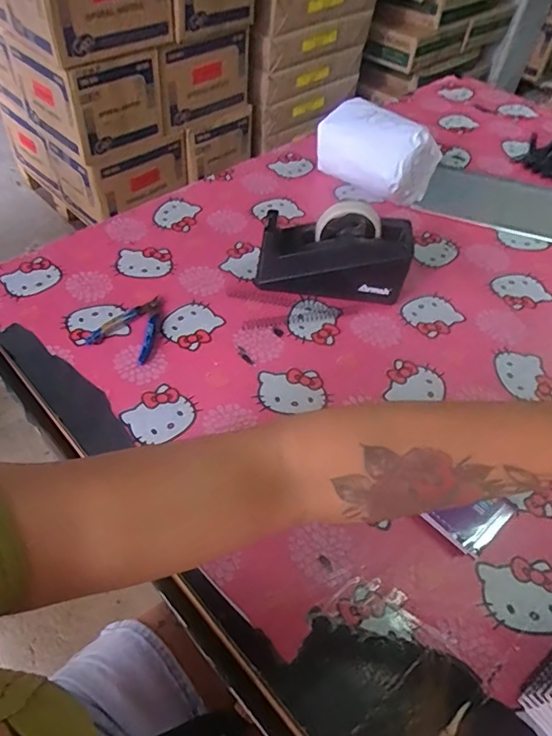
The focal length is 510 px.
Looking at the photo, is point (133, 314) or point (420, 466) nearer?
point (420, 466)

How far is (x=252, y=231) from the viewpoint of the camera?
86.1 centimetres

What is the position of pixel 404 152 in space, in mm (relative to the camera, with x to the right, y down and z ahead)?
(198, -333, 848)

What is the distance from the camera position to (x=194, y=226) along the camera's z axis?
2.821 feet

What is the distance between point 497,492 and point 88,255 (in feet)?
2.184

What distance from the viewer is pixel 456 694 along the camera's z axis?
427 mm

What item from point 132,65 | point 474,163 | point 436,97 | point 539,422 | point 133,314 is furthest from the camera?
point 132,65

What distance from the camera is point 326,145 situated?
94.8 centimetres

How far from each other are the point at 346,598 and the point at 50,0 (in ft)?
6.523

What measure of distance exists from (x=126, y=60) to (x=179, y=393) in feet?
5.461

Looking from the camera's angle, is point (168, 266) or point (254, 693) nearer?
point (254, 693)

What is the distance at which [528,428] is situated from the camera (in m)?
0.291

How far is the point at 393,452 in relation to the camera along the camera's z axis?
0.960ft

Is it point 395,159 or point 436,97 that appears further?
point 436,97

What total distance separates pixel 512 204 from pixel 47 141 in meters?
1.853

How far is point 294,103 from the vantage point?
2625 mm

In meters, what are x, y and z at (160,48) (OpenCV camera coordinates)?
(-0.422, -1.140, 1.915)

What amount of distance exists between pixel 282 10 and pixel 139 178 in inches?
36.05

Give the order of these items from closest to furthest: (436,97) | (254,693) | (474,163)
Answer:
1. (254,693)
2. (474,163)
3. (436,97)

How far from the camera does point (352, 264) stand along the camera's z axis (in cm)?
71.7

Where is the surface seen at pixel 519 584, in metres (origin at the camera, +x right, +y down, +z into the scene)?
(0.235, 0.212, 0.496)

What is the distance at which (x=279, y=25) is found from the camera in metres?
2.297

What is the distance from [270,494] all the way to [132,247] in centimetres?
63.2
